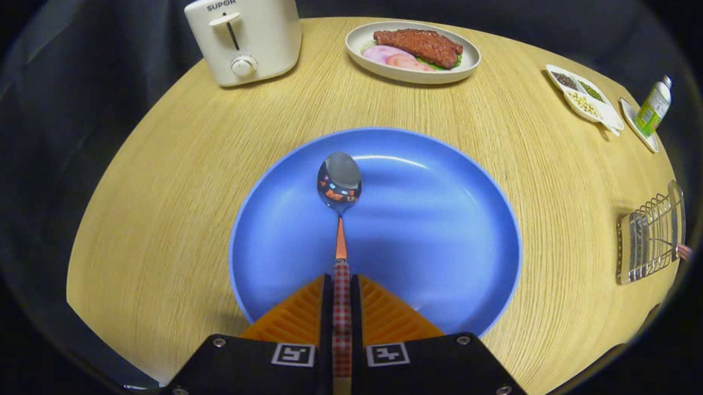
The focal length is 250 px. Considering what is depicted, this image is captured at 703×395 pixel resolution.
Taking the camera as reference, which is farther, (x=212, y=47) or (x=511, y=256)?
(x=212, y=47)

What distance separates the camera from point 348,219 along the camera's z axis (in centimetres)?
19.1

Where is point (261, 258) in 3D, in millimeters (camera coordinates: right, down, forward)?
(-65, 53, 171)

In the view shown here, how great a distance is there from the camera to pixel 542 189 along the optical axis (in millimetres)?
204

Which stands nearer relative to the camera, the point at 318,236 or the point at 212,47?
the point at 318,236

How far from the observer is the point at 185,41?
1.643 feet

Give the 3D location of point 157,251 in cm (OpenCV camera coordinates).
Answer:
(-18.8, 6.6, 18.8)

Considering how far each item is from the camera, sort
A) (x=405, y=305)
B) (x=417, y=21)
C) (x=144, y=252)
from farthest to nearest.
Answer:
(x=417, y=21)
(x=144, y=252)
(x=405, y=305)

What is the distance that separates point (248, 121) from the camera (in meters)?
0.27

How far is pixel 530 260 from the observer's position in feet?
0.56

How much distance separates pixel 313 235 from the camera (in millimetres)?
184

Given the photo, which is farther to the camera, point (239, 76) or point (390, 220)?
point (239, 76)

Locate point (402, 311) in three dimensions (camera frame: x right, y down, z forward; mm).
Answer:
(24, 61, 104)

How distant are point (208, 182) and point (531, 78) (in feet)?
1.64

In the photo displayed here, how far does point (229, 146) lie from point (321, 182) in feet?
0.44

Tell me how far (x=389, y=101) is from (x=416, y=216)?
6.49 inches

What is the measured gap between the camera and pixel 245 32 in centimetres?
21.3

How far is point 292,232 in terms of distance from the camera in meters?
0.18

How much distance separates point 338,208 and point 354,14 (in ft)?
2.04

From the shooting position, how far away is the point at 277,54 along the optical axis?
0.26m

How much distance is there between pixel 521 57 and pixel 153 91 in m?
0.98

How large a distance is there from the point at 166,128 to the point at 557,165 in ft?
1.67

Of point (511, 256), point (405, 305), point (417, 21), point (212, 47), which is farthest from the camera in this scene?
point (417, 21)
